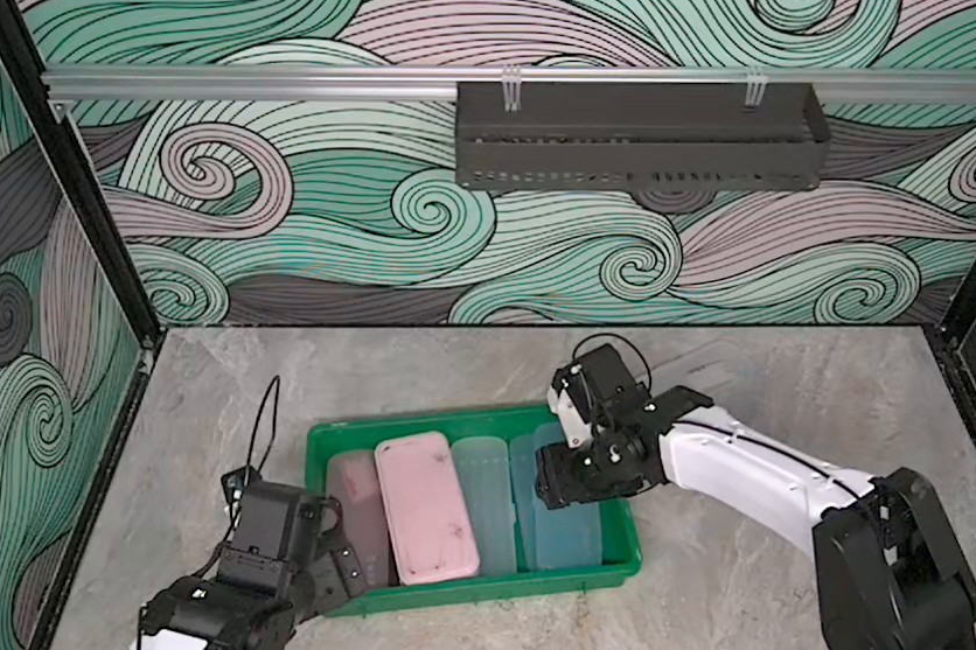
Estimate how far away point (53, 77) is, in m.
0.97
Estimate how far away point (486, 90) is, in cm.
95.5
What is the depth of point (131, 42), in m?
0.96
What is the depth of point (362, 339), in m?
1.23
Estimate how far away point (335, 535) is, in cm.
78.5
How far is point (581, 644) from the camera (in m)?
0.93
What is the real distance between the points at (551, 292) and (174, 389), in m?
0.55
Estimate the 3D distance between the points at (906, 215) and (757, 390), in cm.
30.5
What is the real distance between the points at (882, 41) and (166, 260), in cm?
95.3
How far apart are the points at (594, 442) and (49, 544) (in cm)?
68.0
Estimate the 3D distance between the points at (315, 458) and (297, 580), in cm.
33.5
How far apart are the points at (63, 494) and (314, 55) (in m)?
0.62
